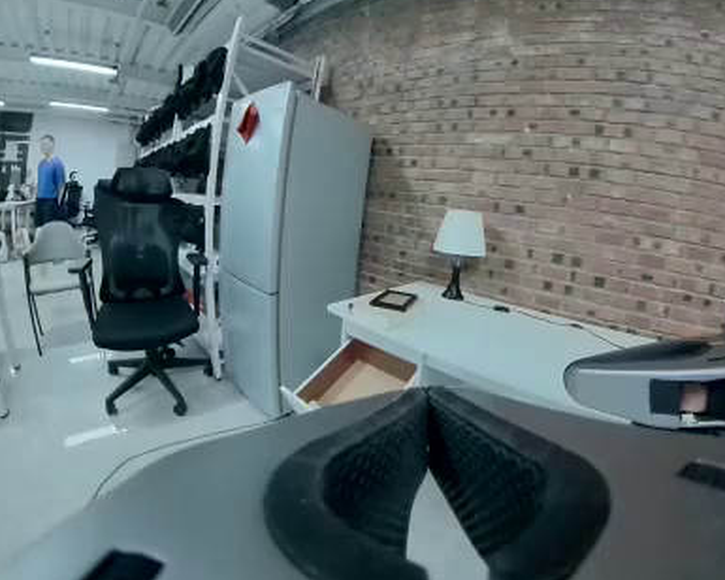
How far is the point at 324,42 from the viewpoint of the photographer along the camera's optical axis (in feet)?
5.237

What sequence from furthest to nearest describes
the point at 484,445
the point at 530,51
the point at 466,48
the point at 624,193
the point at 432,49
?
the point at 432,49, the point at 466,48, the point at 530,51, the point at 624,193, the point at 484,445

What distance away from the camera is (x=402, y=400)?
99 millimetres

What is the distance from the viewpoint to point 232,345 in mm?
1520

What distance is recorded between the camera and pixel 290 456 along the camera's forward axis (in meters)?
0.071

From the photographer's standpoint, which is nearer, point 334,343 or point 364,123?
point 364,123

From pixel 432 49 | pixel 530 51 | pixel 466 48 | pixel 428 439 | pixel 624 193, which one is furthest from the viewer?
pixel 432 49

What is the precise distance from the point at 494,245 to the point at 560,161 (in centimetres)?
45.2

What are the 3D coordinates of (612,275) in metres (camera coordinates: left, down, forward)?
(-0.937, -0.030, 0.822)

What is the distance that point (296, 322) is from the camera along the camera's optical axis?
53.11 inches

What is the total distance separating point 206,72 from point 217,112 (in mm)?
279

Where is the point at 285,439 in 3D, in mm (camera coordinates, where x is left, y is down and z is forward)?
(23, 43, 80)

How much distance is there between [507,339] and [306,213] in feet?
3.080

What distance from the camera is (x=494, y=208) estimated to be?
1091 mm

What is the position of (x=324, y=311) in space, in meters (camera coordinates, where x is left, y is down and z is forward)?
(0.192, 0.111, 1.475)

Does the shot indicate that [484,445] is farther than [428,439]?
No

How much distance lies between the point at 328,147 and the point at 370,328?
84.2cm

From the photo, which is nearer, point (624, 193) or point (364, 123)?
point (624, 193)

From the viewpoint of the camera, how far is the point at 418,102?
1.228 meters

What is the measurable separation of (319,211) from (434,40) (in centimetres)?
107.2

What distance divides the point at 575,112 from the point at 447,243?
2.491 ft

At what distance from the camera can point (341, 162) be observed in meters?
1.275

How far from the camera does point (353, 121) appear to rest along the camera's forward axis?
1.243m
